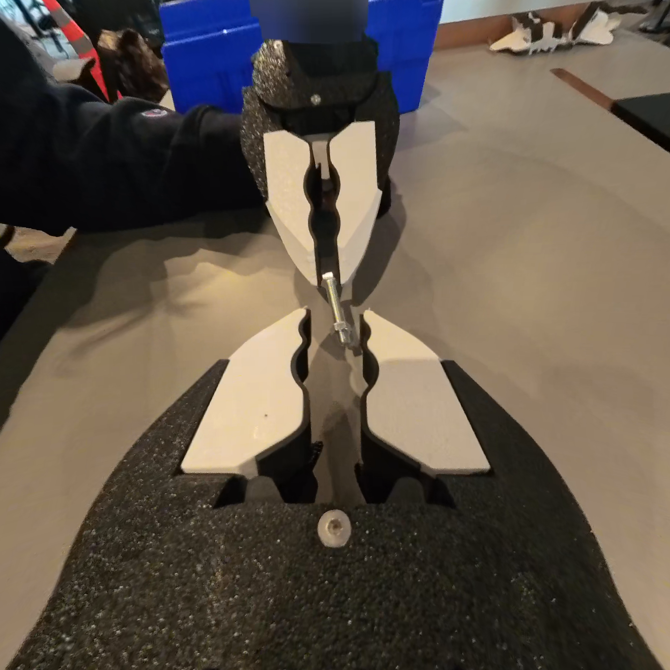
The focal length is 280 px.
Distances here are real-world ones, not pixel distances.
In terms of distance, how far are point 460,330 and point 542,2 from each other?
2.227 feet

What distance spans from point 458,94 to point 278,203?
0.384m

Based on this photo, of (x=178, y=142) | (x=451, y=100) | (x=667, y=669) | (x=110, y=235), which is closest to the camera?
(x=667, y=669)

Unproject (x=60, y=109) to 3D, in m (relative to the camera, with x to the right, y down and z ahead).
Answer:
(-0.217, -0.178, 0.222)

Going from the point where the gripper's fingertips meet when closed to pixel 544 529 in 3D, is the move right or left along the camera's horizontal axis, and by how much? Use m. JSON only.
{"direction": "right", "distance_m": 0.039}

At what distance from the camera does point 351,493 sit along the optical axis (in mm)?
136

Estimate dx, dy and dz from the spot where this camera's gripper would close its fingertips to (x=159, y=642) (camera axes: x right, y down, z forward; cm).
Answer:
(-2.3, 5.1, -10.6)

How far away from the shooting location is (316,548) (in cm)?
4.6

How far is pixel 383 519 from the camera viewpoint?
0.163 ft

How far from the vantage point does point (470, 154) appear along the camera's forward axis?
0.294 metres

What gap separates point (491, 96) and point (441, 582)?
0.508 meters

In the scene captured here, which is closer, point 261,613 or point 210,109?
point 261,613

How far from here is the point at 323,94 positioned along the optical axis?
158 millimetres

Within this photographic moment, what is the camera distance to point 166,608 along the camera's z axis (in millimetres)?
40

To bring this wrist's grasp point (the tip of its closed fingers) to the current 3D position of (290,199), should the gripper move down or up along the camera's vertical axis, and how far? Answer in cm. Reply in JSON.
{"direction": "up", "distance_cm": 6.6}

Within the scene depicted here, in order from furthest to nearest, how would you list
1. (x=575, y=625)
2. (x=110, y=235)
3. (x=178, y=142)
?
(x=110, y=235) > (x=178, y=142) > (x=575, y=625)

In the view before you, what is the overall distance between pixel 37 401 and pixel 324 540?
0.224m

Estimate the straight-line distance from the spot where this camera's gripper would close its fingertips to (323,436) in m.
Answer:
0.066

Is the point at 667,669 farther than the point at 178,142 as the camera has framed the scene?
No

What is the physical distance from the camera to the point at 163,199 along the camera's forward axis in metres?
0.247

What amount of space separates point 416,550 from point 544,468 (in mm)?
37

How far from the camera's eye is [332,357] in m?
0.177

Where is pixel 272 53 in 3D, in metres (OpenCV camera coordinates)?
(-0.036, -0.162, 0.162)

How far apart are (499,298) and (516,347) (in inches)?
1.51

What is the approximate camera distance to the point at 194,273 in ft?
0.747

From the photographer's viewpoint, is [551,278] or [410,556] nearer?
[410,556]

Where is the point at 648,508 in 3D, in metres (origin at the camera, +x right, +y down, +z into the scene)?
(0.139, 0.077, 0.124)
